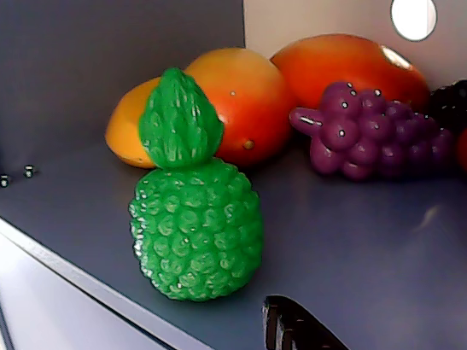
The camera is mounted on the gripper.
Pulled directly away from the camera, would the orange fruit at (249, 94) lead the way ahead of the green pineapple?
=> yes
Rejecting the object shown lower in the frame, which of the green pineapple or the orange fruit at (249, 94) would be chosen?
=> the orange fruit
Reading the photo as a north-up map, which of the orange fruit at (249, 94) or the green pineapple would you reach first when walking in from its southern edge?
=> the green pineapple
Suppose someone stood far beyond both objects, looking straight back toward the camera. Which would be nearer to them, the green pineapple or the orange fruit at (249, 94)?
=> the orange fruit
